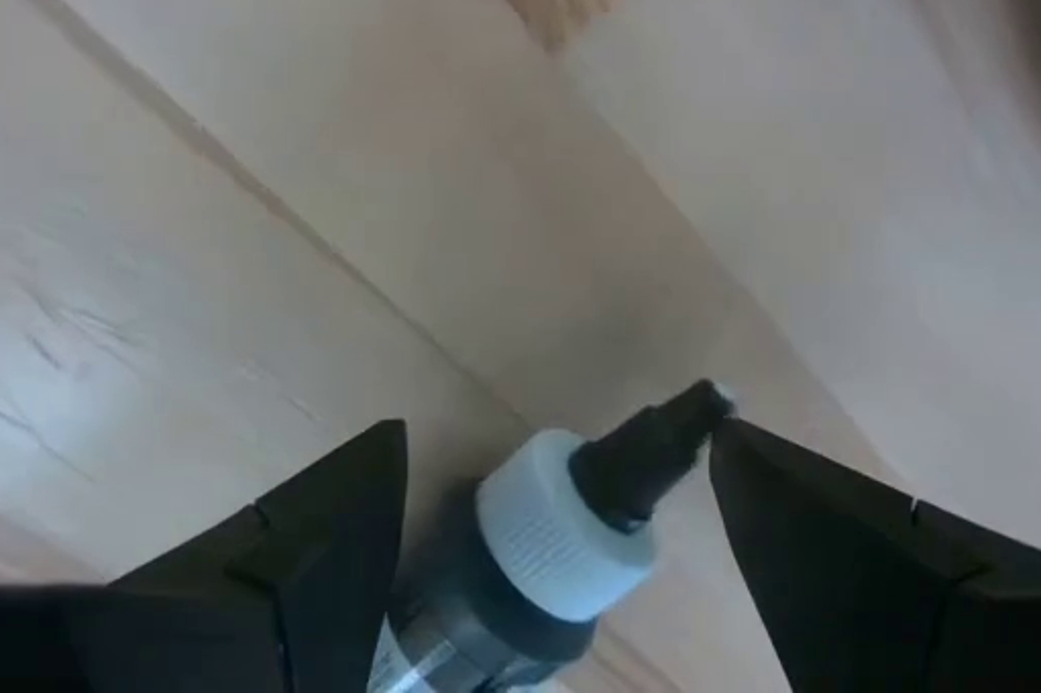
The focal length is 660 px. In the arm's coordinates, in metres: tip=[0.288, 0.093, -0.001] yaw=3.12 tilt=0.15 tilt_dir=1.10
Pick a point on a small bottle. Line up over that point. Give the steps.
Small bottle: pixel (538, 553)
Where the gripper would land: (561, 442)
Gap right in the picture ~ -0.003 m
Gap up in the picture ~ -0.006 m
Picture right, in the arm's axes = (cos(yaw), sin(yaw)) = (cos(3.12), sin(3.12)) = (-1.000, 0.022)
Picture up, in the arm's axes = (-sin(yaw), cos(yaw)) = (-0.022, -1.000)
Move = gap right * picture right + gap up * picture up = -0.003 * (-1.000, 0.022) + (-0.006) * (-0.022, -1.000) = (0.003, 0.006) m
Goal = tip + move = (0.288, 0.093) + (0.003, 0.006) = (0.291, 0.099) m
Distance to move = sqrt(0.003**2 + 0.006**2) = 0.007 m
Lined up before moving (within 0.02 m)? 0.007 < 0.02, so yes
